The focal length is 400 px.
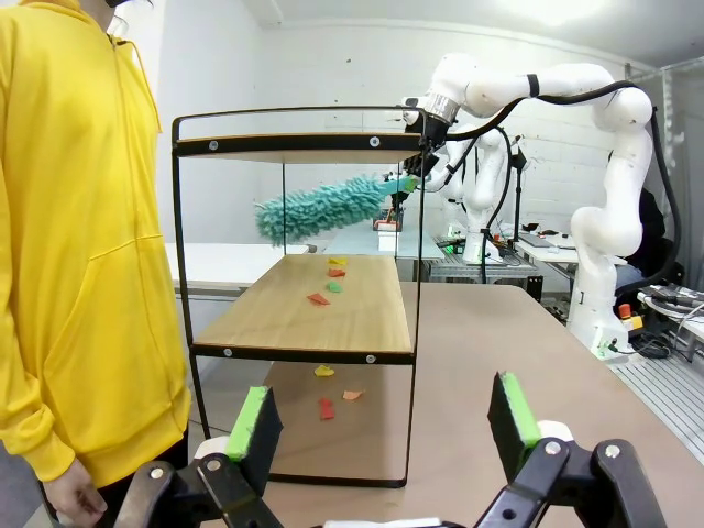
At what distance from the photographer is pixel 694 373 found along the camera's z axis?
0.790 meters

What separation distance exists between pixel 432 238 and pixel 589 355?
2.004 meters

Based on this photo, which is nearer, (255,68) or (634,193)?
(634,193)

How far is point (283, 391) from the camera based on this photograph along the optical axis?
0.564 metres

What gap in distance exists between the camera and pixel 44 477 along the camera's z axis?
28.4 cm

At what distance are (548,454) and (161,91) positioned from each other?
6.908 ft

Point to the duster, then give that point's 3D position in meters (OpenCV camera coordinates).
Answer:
(323, 206), at (-0.072, -0.157, 0.784)

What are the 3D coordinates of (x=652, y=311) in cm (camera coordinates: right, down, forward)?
(98.4, 9.3, 108.0)

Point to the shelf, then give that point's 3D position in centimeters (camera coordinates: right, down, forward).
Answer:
(352, 323), at (-0.7, 4.0, 39.4)

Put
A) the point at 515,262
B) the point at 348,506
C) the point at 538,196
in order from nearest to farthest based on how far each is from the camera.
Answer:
the point at 348,506, the point at 515,262, the point at 538,196

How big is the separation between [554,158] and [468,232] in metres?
2.070

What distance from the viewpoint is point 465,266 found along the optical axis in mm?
2053

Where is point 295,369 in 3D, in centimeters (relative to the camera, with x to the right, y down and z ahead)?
(-10.5, 13.8, 63.0)

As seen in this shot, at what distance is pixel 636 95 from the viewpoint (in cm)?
67.6

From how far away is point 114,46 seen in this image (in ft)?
1.255

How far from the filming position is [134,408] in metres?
0.439

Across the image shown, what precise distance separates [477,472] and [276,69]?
144.43 inches

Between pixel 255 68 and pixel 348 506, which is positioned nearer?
pixel 348 506

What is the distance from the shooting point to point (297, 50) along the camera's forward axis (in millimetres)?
3182
